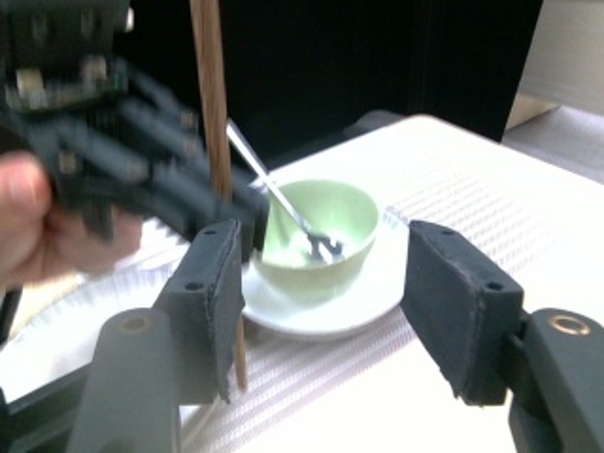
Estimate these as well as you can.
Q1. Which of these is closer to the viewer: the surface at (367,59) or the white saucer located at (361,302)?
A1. The white saucer located at (361,302)

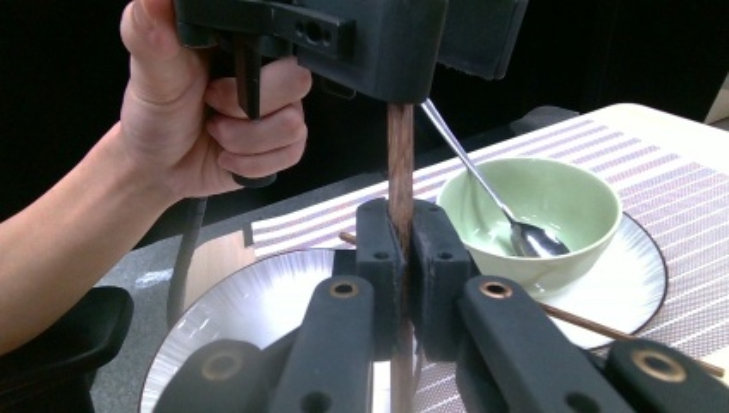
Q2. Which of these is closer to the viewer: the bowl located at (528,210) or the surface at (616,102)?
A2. The bowl located at (528,210)

